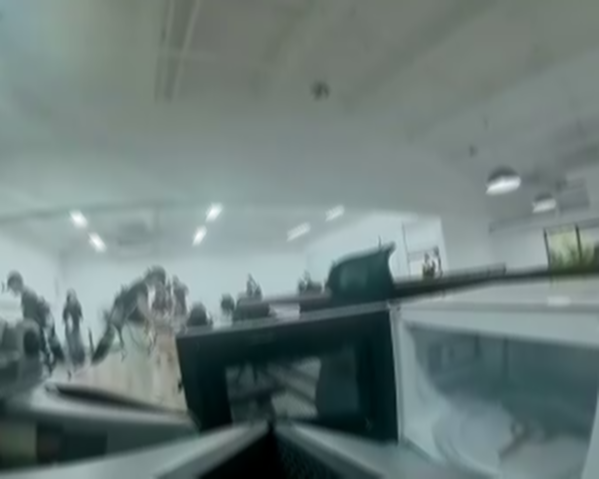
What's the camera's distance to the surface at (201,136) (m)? 2.57
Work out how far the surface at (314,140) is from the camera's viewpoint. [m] 2.94
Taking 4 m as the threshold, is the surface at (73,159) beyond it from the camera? no
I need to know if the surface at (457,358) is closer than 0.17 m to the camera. no
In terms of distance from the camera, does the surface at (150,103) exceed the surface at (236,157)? no
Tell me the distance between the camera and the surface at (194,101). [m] 2.38
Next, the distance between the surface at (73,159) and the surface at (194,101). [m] 1.37
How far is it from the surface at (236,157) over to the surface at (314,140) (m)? 0.85
